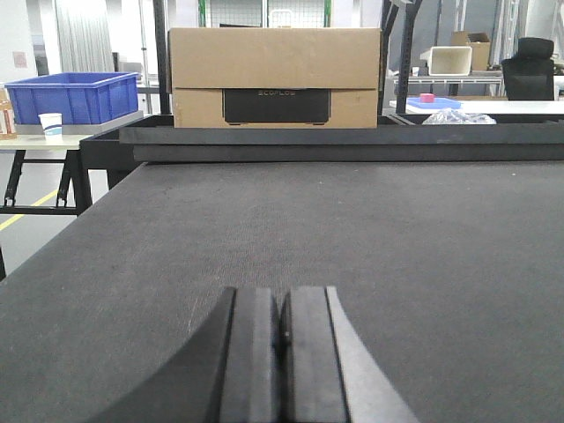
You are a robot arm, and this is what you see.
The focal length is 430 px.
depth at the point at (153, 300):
17.5 in.
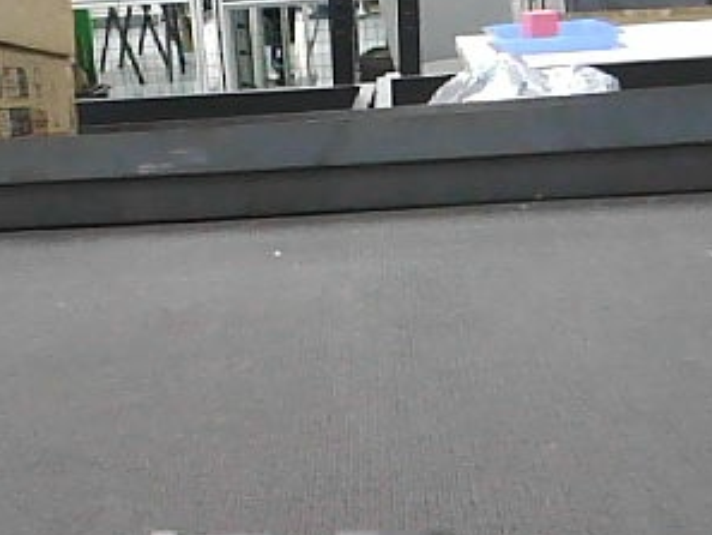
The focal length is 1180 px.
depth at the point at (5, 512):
19.8 in.
